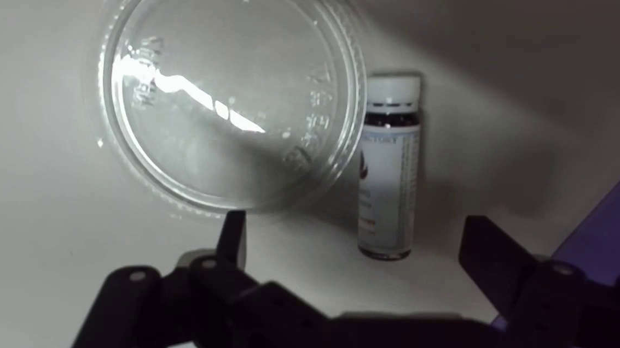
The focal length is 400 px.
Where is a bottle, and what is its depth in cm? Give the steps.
Position in the image: (391, 125)
Endpoints: (383, 259), (393, 76)
Span in the image = √((393 - 383)² + (259 - 76)²) = 183 px
Actual span ≈ 8.0 cm
Depth = focal length · actual span / span in the image = 400 · 8.0 / 183 = 17.5 cm
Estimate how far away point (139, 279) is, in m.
0.105
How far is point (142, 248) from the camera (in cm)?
20.9
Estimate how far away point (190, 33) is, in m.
0.177
